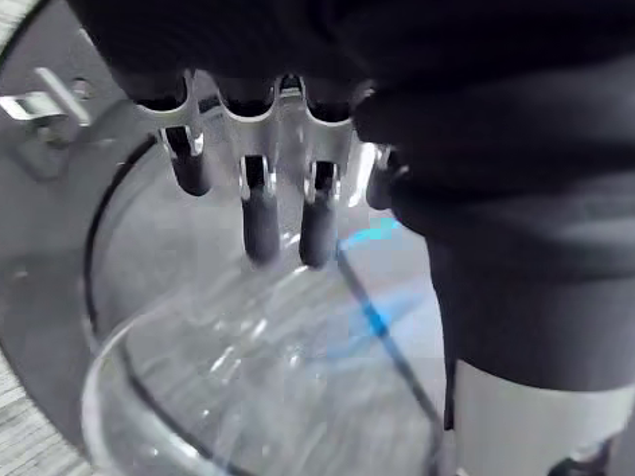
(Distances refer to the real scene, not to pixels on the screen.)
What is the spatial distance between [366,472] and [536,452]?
0.219m

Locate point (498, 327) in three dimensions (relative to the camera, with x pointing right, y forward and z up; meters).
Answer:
(0.029, 0.063, -0.014)

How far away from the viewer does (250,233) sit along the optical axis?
7.08 inches

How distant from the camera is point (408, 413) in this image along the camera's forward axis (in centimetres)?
27.6

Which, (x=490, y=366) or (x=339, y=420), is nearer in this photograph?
(x=490, y=366)

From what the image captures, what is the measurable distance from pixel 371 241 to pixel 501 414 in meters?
0.199

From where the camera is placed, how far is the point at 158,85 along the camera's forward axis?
10.9 centimetres

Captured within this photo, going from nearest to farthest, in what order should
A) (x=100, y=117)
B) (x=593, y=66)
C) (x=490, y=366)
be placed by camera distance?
(x=593, y=66)
(x=490, y=366)
(x=100, y=117)

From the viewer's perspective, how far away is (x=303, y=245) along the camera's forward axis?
193mm

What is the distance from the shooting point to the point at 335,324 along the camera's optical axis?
28.4 centimetres

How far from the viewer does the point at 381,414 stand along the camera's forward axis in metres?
0.285

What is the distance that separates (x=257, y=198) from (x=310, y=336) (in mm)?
148

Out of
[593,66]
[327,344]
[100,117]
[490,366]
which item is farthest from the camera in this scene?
[327,344]

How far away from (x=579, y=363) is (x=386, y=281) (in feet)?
0.691

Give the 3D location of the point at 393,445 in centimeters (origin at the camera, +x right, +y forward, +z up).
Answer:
(5.2, 26.9, -14.2)

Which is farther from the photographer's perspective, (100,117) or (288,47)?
(100,117)

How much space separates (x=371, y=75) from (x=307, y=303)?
0.767ft

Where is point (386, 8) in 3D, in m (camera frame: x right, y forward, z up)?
(0.009, 0.053, 0.029)

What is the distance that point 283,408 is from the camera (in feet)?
0.926

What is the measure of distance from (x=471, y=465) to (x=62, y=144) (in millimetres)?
234

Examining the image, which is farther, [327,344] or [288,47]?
[327,344]

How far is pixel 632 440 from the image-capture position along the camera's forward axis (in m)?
0.221

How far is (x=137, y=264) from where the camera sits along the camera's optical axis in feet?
0.869
